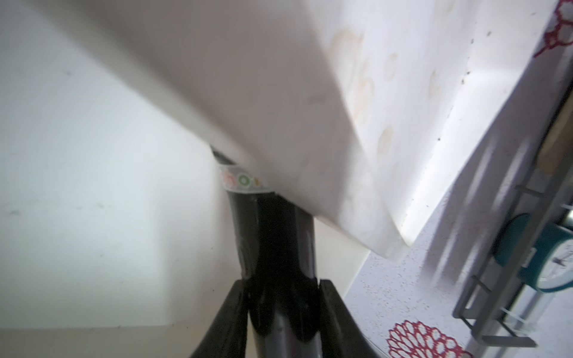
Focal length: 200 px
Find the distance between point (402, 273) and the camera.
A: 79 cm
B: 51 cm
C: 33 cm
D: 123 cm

B

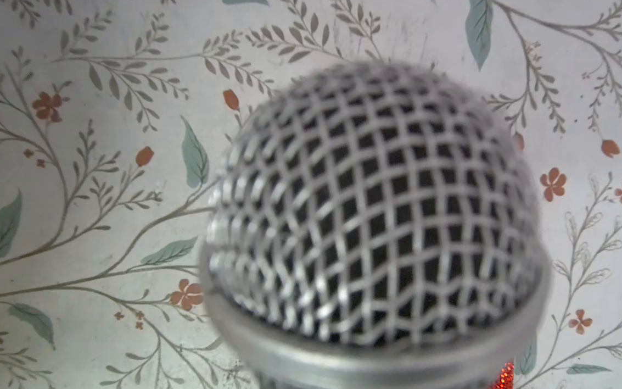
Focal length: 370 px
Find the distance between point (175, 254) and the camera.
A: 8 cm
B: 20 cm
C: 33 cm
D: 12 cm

B

